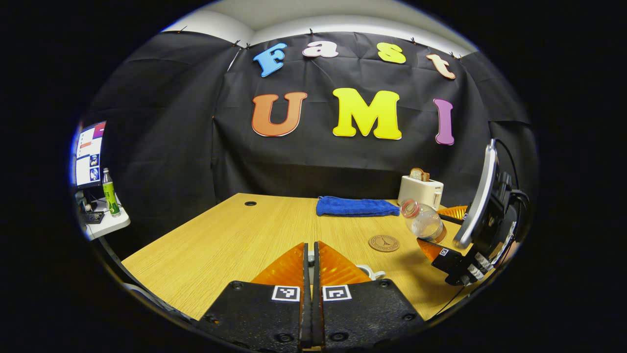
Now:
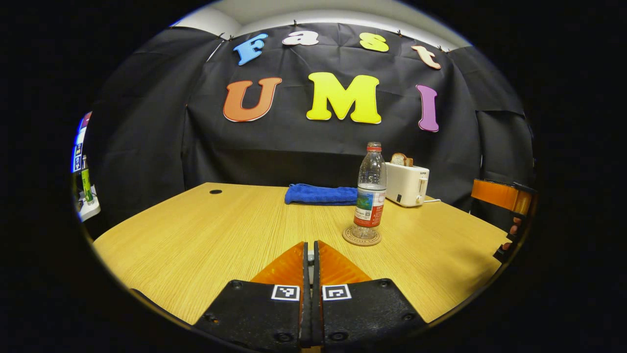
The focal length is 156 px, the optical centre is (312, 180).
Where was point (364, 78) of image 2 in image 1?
[385, 94]
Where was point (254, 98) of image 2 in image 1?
[282, 113]
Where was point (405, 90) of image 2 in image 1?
[423, 104]
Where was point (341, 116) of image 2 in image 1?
[365, 133]
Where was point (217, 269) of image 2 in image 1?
hidden
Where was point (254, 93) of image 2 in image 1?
[282, 108]
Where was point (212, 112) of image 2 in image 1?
[240, 125]
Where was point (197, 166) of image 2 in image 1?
[228, 178]
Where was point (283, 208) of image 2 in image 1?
[316, 219]
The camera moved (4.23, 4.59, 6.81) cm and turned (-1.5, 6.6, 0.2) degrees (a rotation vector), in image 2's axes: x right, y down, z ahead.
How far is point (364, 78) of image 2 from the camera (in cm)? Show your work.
In image 1: (385, 94)
Lens distortion: too large to triangulate
Depth by eye: about 57.4 cm
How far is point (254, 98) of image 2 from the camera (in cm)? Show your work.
In image 1: (282, 113)
Lens distortion: too large to triangulate
Depth by eye: about 63.8 cm
